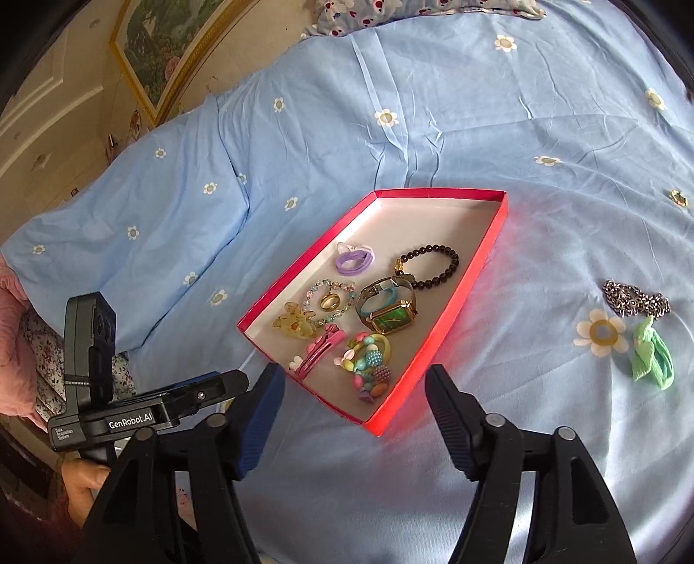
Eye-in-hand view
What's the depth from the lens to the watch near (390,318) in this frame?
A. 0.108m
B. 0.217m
B

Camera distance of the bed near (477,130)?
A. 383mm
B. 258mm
A

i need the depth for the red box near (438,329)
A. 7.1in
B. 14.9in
A

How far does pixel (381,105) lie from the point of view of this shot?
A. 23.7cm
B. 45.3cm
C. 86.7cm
B

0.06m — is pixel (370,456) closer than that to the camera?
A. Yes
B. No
B

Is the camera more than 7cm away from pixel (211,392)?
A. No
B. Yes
B

